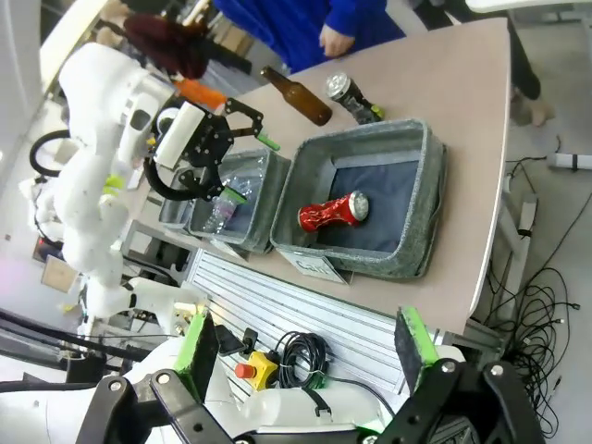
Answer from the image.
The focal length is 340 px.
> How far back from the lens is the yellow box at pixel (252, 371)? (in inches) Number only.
29.5
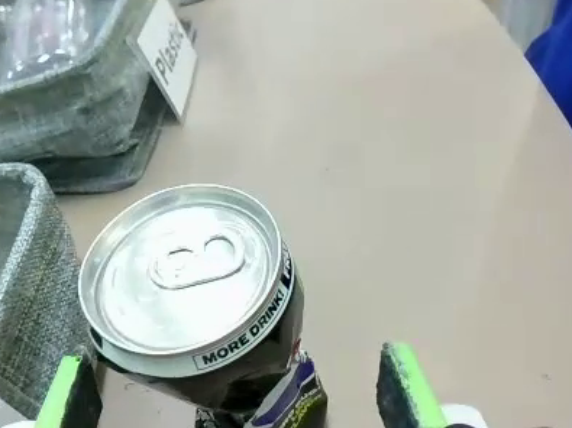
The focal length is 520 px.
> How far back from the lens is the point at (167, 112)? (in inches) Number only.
16.7
